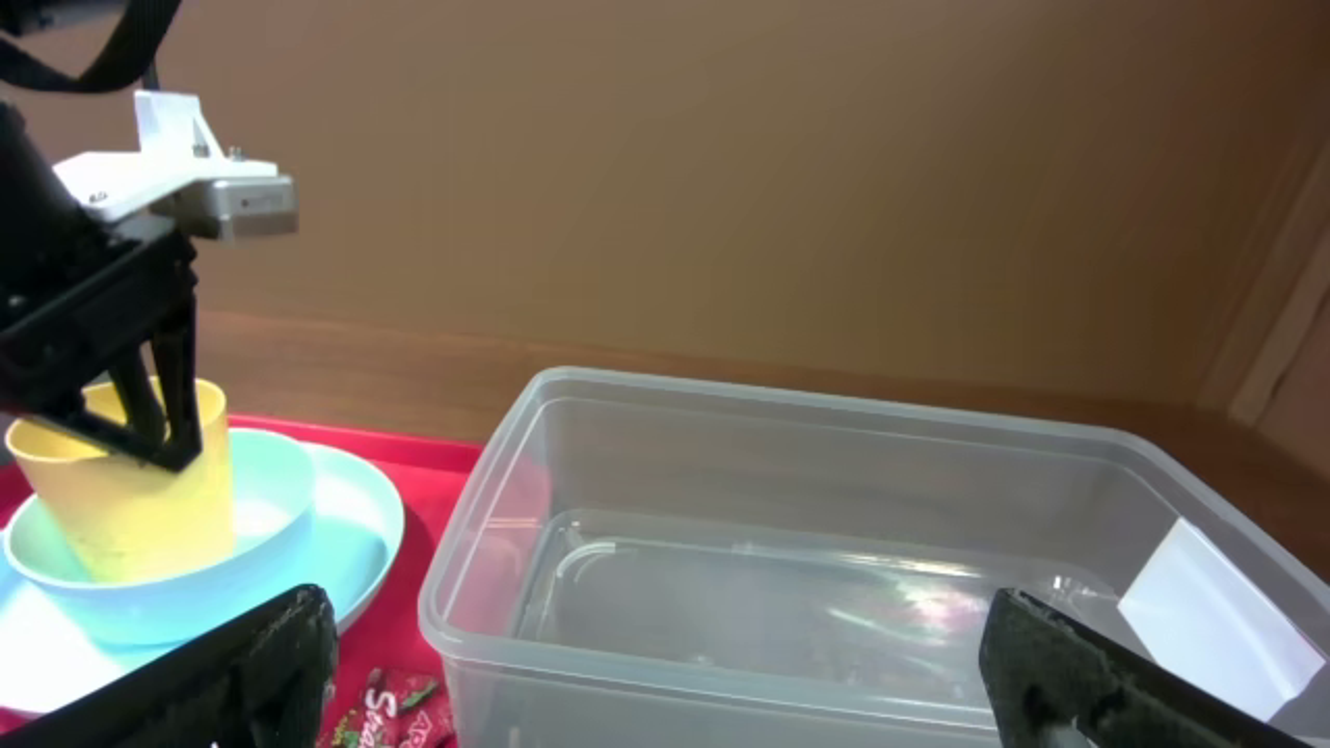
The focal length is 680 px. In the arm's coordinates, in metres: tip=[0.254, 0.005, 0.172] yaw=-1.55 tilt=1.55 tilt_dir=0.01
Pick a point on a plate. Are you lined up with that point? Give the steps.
Plate: pixel (63, 665)
Spot straight below the gripper: below the picture
Offset right in the picture: about -0.229 m
Offset up in the picture: about 0.127 m
Picture right, in the arm's axes = (cos(yaw), sin(yaw)) = (cos(-1.55), sin(-1.55)) = (0.021, -1.000)
Picture up, in the arm's axes = (-sin(yaw), cos(yaw)) = (1.000, 0.021)
Move = offset right * picture right + offset up * picture up = -0.229 * (0.021, -1.000) + 0.127 * (1.000, 0.021) = (0.122, 0.232) m
Target = tip + move = (0.254, 0.005) + (0.122, 0.232) = (0.376, 0.237) m
Length of the move = sqrt(0.122^2 + 0.232^2) = 0.262 m
Lined up (within 0.02 m)? 0.262 >= 0.02, so no
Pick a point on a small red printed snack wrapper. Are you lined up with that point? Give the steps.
Small red printed snack wrapper: pixel (400, 717)
Spot straight below the gripper: below the picture
Offset right in the picture: about -0.084 m
Offset up in the picture: about 0.107 m
Picture right, in the arm's axes = (cos(yaw), sin(yaw)) = (cos(-1.55), sin(-1.55)) = (0.021, -1.000)
Picture up, in the arm's axes = (-sin(yaw), cos(yaw)) = (1.000, 0.021)
Move = offset right * picture right + offset up * picture up = -0.084 * (0.021, -1.000) + 0.107 * (1.000, 0.021) = (0.105, 0.086) m
Target = tip + move = (0.254, 0.005) + (0.105, 0.086) = (0.359, 0.091) m
Length of the move = sqrt(0.105^2 + 0.086^2) = 0.136 m
Lined up (within 0.02 m)? 0.136 >= 0.02, so no
